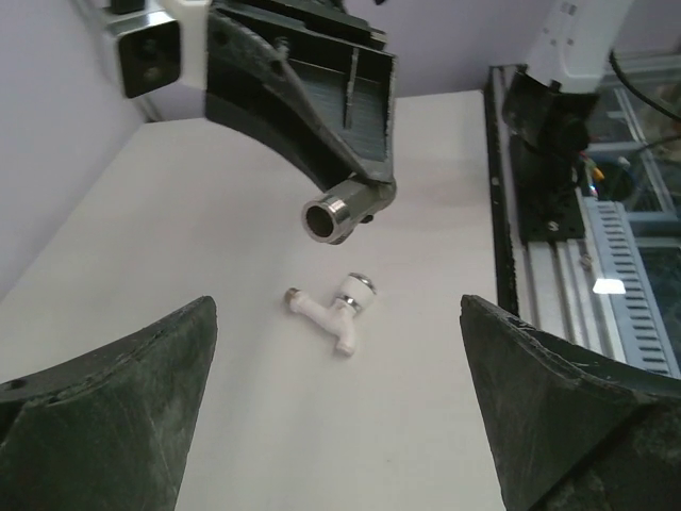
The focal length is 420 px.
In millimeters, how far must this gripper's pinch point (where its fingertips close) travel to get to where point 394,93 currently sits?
132

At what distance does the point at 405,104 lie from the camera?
2.392 ft

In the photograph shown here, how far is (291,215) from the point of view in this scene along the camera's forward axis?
1.982 ft

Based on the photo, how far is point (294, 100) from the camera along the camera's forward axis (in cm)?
20.9

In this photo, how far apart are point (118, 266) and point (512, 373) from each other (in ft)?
2.076

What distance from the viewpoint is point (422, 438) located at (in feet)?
1.229

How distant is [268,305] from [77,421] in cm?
44.0

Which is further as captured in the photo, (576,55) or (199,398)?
(576,55)

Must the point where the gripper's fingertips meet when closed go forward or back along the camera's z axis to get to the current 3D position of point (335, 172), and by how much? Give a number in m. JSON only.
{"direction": "forward", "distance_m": 0.075}

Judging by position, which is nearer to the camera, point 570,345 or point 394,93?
point 570,345

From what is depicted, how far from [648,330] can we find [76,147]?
2.986ft

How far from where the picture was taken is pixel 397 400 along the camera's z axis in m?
0.401

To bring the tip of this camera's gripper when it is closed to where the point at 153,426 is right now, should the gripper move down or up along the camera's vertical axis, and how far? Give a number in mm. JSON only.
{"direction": "down", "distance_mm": 23}

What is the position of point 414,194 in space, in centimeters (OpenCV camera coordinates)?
(9.9, -8.6, 57.9)

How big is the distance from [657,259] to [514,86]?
9.44 inches

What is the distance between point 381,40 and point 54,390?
22.3 centimetres

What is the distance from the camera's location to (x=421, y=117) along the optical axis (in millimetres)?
696

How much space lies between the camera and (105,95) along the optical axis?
82.7 cm

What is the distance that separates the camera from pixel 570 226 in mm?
478

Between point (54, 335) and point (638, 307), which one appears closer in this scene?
point (638, 307)

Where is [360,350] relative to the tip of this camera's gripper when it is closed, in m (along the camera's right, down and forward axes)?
(0.020, 0.082, 0.294)

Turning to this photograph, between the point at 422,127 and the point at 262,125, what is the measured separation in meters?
0.494

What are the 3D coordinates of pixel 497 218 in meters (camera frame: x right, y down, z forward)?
(0.194, -0.047, 0.523)

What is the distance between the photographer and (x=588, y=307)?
41.9cm

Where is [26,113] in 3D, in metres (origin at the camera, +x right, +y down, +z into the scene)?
(-0.520, -0.234, 0.671)

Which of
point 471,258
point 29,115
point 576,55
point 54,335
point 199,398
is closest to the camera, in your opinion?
point 199,398

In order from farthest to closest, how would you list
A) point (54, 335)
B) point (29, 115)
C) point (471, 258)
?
point (29, 115), point (54, 335), point (471, 258)
